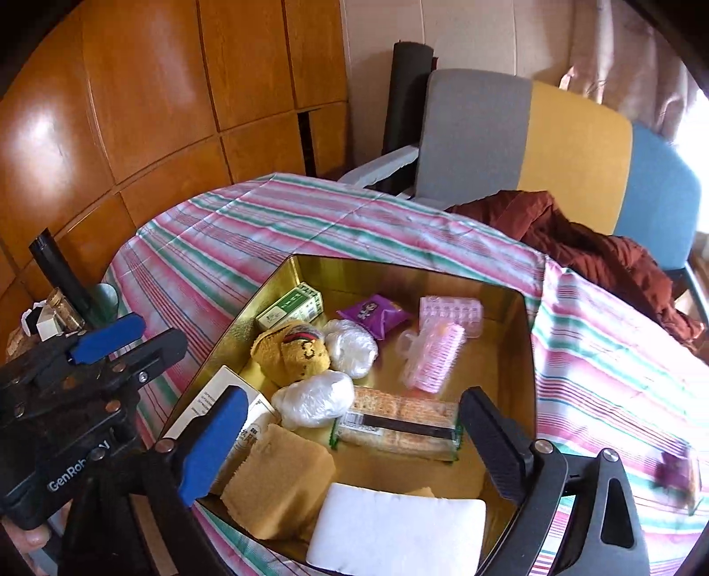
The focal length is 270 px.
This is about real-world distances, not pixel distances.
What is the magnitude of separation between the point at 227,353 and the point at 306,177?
557mm

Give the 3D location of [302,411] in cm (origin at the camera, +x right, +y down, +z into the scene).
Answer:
(-3.8, 7.6, 19.3)

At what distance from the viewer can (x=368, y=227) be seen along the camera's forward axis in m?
0.443

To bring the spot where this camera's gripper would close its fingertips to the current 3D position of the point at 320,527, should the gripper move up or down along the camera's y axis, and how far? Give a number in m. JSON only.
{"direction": "down", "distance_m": 0.086}

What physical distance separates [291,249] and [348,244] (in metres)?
0.091

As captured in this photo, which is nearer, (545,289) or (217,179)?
(545,289)

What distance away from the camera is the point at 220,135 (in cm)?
69.7

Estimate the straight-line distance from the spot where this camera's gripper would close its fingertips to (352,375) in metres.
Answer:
0.118

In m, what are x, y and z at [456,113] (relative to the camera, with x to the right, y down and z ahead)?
(0.354, -0.678, 0.707)

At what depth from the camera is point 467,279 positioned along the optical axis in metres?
0.264

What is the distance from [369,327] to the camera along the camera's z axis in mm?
266

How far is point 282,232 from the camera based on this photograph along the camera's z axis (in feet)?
1.514

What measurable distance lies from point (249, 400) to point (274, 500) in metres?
0.078

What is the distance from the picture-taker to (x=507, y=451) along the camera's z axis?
0.073 meters

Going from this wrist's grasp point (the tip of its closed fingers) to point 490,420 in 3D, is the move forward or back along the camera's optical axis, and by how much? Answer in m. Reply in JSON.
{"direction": "back", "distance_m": 0.042}

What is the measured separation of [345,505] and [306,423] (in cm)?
8.1

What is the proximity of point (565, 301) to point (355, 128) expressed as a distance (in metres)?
1.335

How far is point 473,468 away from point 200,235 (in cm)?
60.9

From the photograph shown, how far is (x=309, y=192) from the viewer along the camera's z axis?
0.579 meters

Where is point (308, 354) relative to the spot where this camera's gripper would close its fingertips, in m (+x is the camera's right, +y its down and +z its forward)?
(-0.038, 0.000, 0.093)

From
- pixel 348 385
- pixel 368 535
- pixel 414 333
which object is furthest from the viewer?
pixel 414 333

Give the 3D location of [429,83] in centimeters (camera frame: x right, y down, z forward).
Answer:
(27.5, -81.8, 70.0)

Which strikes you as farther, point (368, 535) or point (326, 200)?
point (326, 200)

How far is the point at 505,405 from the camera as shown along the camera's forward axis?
218 millimetres

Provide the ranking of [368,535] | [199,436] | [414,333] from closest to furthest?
[199,436]
[368,535]
[414,333]

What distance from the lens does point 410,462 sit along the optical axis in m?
0.199

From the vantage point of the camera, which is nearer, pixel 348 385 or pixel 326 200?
pixel 348 385
